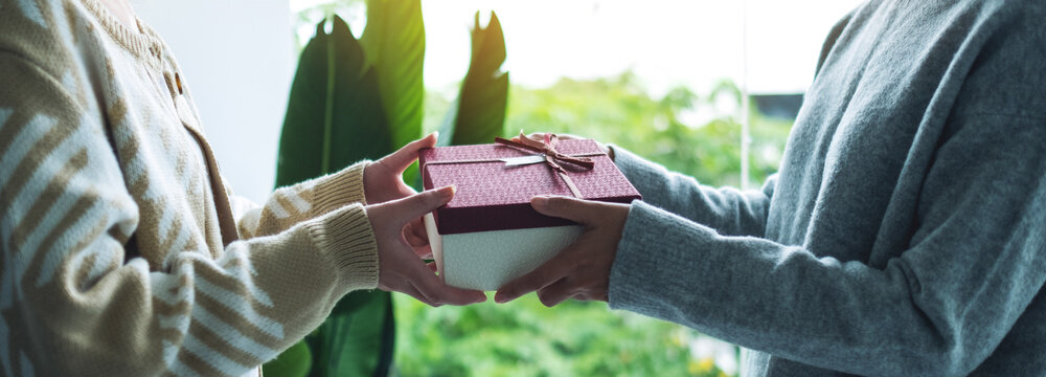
What's the depth of the gift box at (504,206) in this frame?
76.9 cm.
What's the depth of the point at (115,275) in this frame?
69.0 cm.
What's the depth of the ribbed sleeve cuff at (348,245) in this frame?
77.5 cm.
What's the depth of the point at (1028,206) in this frame?
72.6 cm.
What's the depth of the maroon box lid in this frame?
81.6 cm.
What's the depth of the point at (906,306) in this frame?
76.0 cm.
How far off is the point at (971,265) from whoever took this picture?
73.5 cm.
